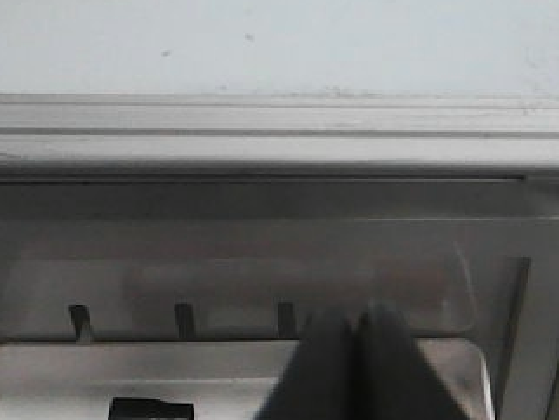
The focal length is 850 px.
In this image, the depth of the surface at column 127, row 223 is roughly 29 cm.
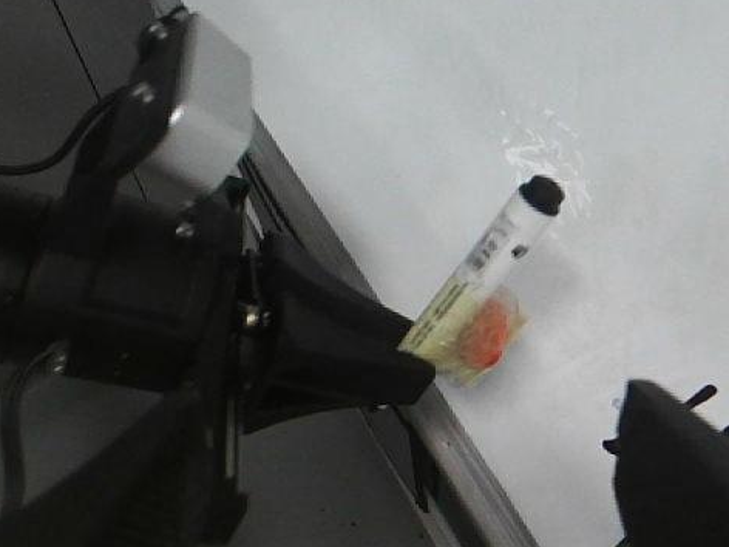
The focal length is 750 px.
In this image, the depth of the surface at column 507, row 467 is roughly 32 cm.
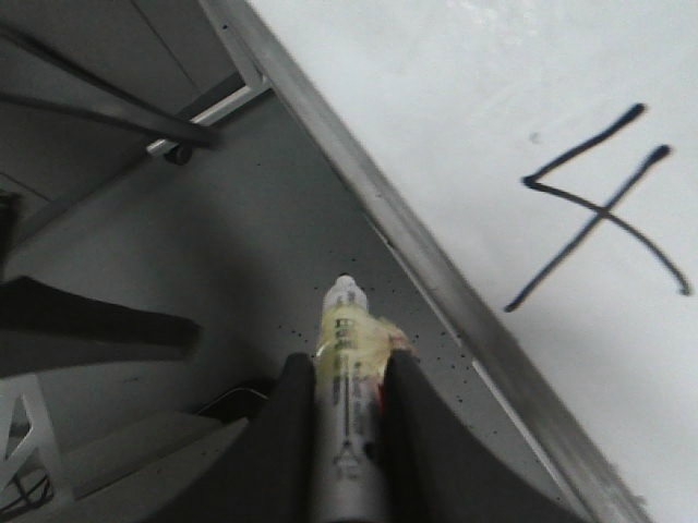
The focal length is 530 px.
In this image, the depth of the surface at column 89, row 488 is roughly 59 cm.
